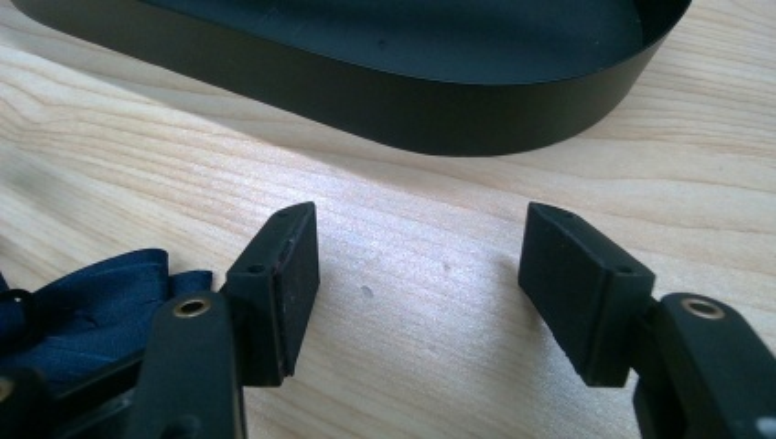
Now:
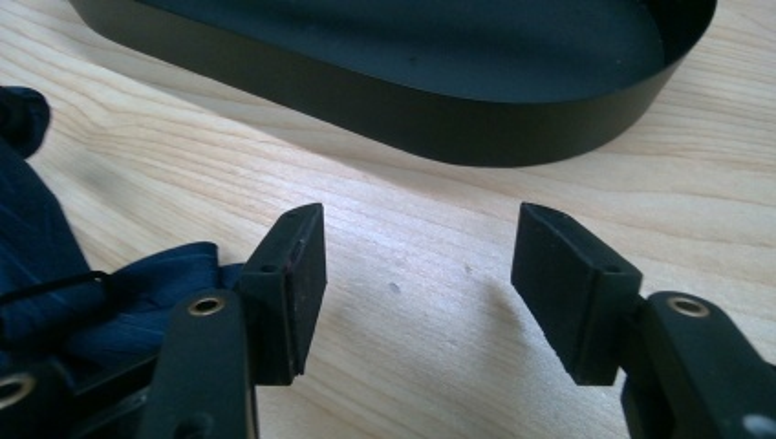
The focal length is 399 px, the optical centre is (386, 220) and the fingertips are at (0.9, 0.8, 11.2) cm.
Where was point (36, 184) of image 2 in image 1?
out of view
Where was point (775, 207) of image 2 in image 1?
[759, 191]
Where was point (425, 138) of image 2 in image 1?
[397, 126]
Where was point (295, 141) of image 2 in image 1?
[255, 134]
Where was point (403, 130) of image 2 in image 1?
[373, 119]
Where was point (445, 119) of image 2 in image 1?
[418, 105]
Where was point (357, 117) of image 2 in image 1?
[324, 106]
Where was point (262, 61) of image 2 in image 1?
[215, 45]
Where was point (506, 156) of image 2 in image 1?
[484, 144]
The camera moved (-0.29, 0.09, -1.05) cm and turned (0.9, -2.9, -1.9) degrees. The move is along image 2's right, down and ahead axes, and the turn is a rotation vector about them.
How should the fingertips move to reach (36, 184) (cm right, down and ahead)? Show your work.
Same point in image 1: out of view, so can't triangulate
Depth ≈ 9.8 cm
Right of the camera = (x - centre x) · depth / focal length = (36 - 386) · 9.8 / 399 = -8.6 cm
Down from the camera = (y - centre y) · depth / focal length = (184 - 220) · 9.8 / 399 = -0.9 cm
Offset = (right, down, depth) - fingertips = (-8.6, -0.9, 9.8) - (0.9, 0.8, 11.2) = (-9.5, -1.7, -1.4) cm
If I closed now, would that point be between the fingertips? no
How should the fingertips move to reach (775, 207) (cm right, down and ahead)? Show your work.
Same point in image 1: (759, 191)
Lens distortion: small
Without the rotation = (759, 191) rotated by (-0.9, 2.9, 1.9) degrees = (799, 209)
Parallax in x = 799 - 775 = 24 px
Pixels from centre = 799 - 386 = 413 px
Depth = (focal length · move right - pixels from centre · move ahead) / parallax = (399 · (-0.29) - 413 · (-1.05)) / 24 = (-115.71 - (-433.65)) / 24 = 317.94 / 24 = 13.2 cm
Right of the camera = (x - centre x) · depth / focal length = (775 - 386) · 13.2 / 399 = 12.9 cm
Down from the camera = (y - centre y) · depth / focal length = (207 - 220) · 13.2 / 399 = -0.4 cm
Offset = (right, down, depth) - fingertips = (12.9, -0.4, 13.2) - (0.9, 0.8, 11.2) = (12.0, -1.2, 2.0) cm
If I closed now, would that point be between the fingertips? no
